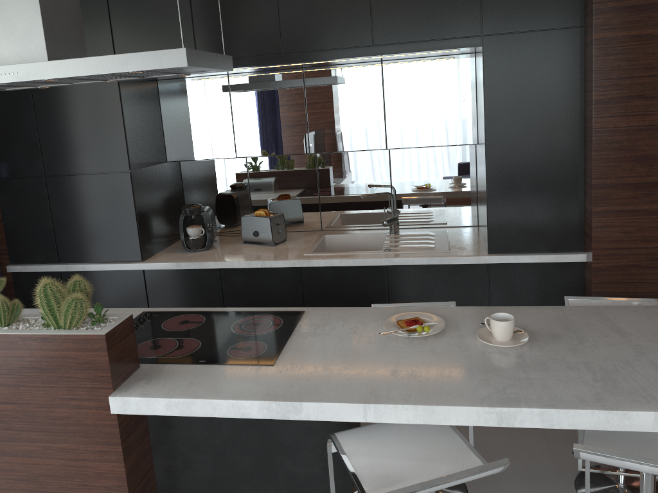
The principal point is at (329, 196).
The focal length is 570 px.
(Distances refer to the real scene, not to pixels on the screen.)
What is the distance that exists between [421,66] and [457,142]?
51cm

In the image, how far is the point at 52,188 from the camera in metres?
3.50

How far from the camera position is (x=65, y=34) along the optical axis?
216 centimetres

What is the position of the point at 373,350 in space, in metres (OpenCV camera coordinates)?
(0.16, 0.56, 2.04)

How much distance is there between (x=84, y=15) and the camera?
128 inches

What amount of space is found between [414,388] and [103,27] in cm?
267

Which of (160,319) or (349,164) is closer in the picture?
(160,319)

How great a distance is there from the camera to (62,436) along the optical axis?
1.94 m

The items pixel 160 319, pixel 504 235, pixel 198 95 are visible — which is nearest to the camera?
pixel 160 319

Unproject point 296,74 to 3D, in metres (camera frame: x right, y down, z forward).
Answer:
(-0.20, -0.77, 3.59)

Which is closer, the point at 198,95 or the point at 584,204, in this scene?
the point at 584,204

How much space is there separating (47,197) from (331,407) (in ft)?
8.51

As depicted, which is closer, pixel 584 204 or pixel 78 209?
pixel 584 204

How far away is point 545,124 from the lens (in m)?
2.92

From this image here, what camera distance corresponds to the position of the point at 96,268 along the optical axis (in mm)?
3513

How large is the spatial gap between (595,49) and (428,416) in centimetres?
195

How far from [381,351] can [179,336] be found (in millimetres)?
830

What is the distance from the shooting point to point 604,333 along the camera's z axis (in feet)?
6.68

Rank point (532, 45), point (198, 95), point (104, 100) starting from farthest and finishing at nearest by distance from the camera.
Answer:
1. point (198, 95)
2. point (104, 100)
3. point (532, 45)

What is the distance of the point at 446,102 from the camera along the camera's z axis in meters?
3.45

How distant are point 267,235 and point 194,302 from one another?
0.61 meters

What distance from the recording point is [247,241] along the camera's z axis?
12.2ft

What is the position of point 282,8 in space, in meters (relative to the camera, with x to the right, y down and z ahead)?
(-0.25, -1.01, 3.06)
